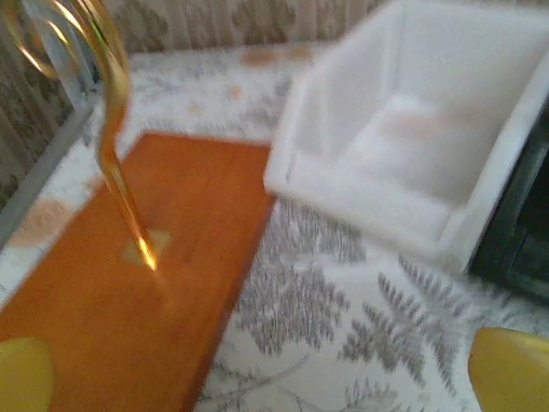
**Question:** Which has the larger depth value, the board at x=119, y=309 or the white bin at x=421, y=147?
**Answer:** The white bin

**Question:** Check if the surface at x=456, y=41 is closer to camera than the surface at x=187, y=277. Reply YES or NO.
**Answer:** NO

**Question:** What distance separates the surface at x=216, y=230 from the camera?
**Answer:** About 24.9 cm

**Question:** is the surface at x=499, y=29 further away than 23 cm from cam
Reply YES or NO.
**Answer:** YES

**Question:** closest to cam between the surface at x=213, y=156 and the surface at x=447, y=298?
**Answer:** The surface at x=447, y=298

